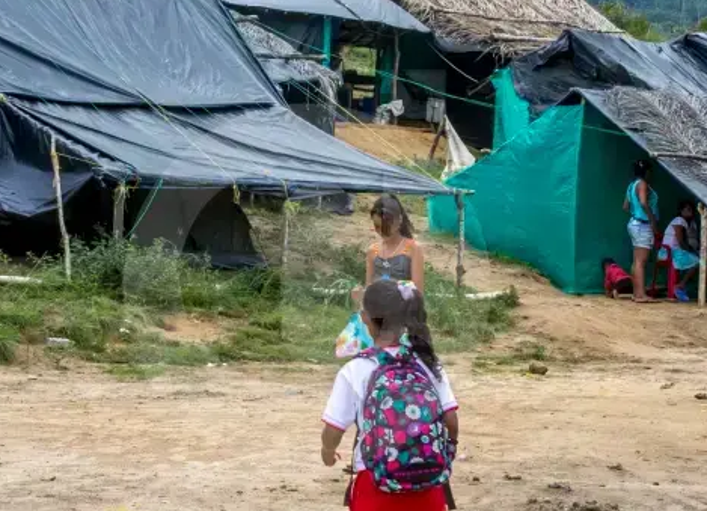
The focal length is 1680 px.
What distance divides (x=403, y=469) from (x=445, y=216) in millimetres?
15635

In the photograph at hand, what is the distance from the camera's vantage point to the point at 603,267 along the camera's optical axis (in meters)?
19.0

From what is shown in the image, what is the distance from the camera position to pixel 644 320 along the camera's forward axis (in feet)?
57.0

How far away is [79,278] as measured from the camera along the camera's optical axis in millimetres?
14718

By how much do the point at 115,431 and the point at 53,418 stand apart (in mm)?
525

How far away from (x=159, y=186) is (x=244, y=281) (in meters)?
1.22

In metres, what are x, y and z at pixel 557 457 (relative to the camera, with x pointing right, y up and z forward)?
(1.18, -1.17, 9.72)

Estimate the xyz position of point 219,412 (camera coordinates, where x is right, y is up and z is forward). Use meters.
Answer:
(-0.89, -1.04, 11.05)

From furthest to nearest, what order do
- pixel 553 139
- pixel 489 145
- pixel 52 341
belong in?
pixel 489 145
pixel 553 139
pixel 52 341

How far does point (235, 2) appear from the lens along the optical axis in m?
25.7

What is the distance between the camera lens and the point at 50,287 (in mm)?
14273

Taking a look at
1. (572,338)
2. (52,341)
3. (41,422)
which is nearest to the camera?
(41,422)

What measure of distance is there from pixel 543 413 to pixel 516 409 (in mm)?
247

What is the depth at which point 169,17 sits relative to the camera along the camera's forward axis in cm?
1946

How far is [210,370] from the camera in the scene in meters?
13.0

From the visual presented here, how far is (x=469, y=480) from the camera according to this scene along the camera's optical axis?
8990 millimetres

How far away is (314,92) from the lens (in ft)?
74.3

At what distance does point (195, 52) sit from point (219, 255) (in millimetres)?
3078

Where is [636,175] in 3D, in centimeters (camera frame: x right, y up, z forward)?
(314, 89, 1871)

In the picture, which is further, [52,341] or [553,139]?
[553,139]

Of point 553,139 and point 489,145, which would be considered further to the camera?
point 489,145

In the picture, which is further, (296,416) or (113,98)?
(113,98)

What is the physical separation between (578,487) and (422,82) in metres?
21.4
